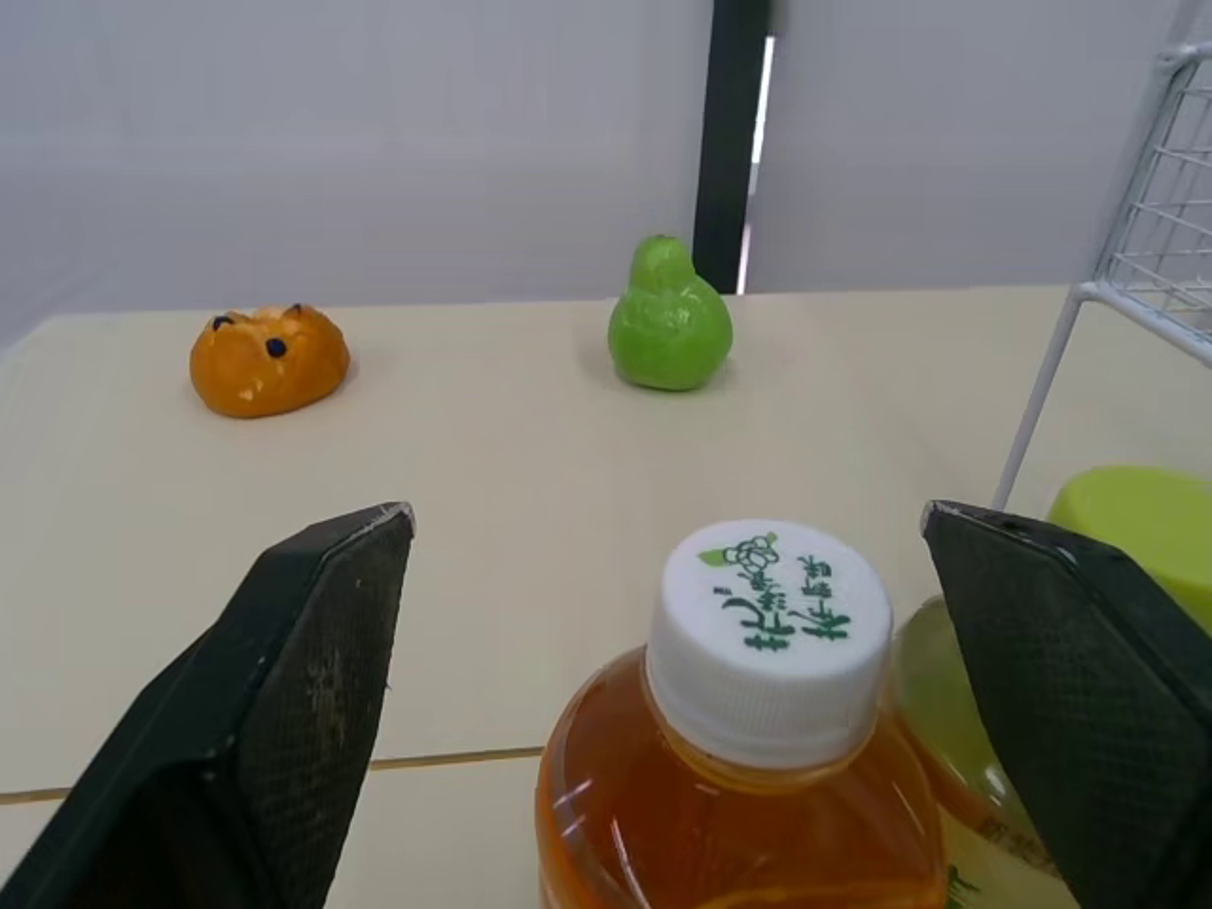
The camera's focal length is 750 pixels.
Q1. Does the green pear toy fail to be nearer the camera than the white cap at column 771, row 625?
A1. yes

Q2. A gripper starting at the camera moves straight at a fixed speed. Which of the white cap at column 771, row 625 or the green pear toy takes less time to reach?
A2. the white cap

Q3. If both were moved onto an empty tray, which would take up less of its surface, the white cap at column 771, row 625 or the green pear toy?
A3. the white cap

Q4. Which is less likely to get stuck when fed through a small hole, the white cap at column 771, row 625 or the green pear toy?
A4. the white cap

